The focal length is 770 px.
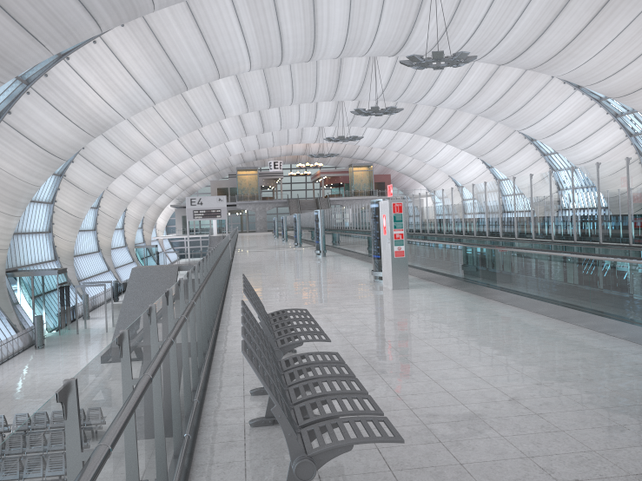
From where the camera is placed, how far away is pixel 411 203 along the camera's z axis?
26.0m

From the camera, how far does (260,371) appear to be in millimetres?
3698

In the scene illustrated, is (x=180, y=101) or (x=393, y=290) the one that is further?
(x=180, y=101)

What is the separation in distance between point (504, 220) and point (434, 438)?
12.3 m

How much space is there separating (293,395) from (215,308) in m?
8.22

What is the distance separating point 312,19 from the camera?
42.2m

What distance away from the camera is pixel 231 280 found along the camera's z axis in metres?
20.1

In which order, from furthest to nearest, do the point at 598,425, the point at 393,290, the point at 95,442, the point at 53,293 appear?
the point at 53,293 → the point at 393,290 → the point at 598,425 → the point at 95,442

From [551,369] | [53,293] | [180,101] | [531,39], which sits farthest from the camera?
[180,101]

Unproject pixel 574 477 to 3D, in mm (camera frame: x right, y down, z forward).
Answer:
(1385, 1297, 4175)

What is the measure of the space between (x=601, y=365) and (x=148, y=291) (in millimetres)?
21844

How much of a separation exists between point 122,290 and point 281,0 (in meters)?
20.9

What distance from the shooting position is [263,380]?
11.4 feet

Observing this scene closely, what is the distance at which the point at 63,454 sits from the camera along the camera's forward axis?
2.07m

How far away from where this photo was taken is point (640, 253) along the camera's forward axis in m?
10.5

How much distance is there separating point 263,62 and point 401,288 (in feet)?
110

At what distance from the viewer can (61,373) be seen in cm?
3597

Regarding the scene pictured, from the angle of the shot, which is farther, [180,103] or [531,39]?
[180,103]

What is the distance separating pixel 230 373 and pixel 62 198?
56.5 meters

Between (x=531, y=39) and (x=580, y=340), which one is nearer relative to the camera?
(x=580, y=340)

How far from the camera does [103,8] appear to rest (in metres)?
27.1

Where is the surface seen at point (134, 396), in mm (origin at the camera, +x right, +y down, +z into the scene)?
(-636, 532, 2700)

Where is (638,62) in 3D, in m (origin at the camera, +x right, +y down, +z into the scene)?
(19.38, -10.83, 45.57)
